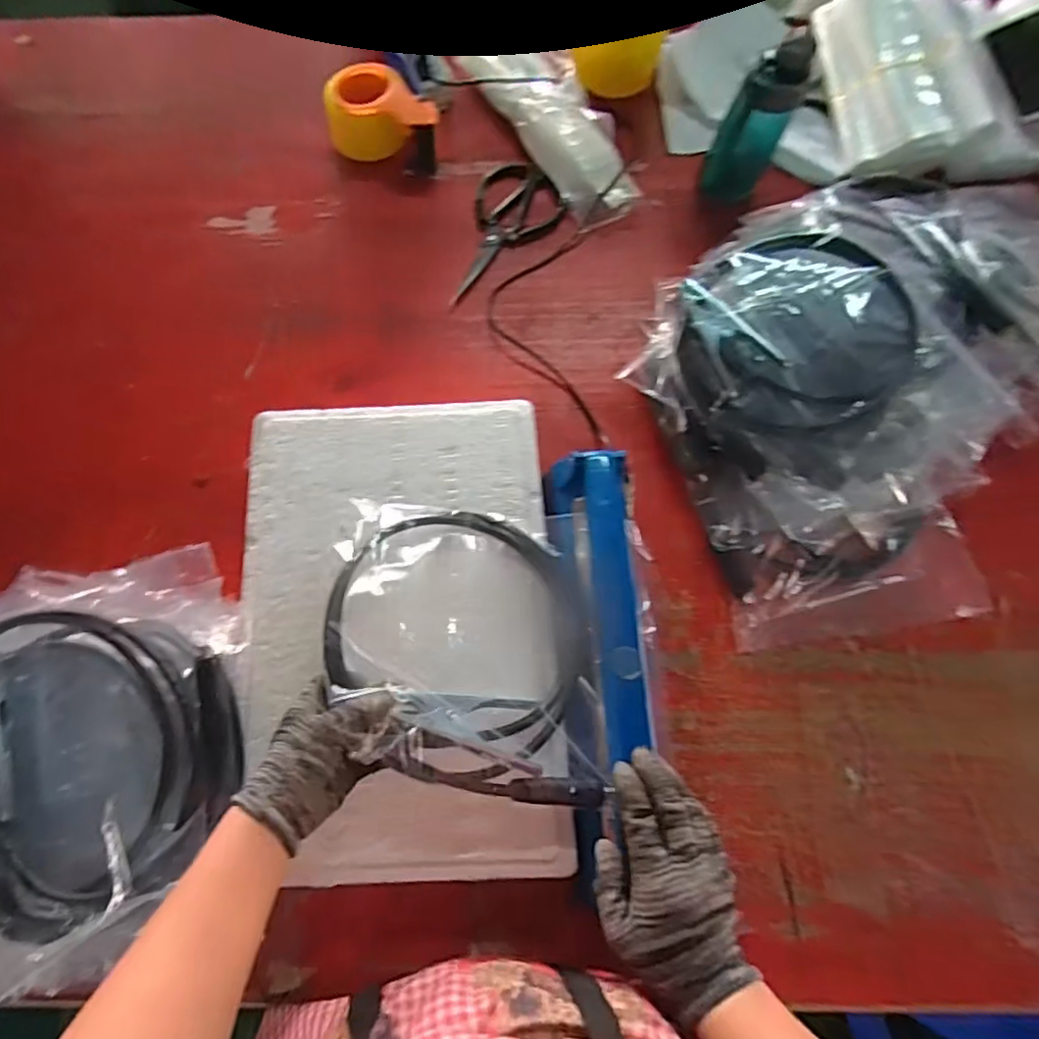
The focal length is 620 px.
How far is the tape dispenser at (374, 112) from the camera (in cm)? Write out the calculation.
Opposite edges: (325, 118), (439, 118)
True size ≈ 14.8 cm
Size in the image = 439 - 325 = 114 px
Distance from the camera = focal length · true size / size in the image = 620 · 14.8 / 114 = 80.5 cm
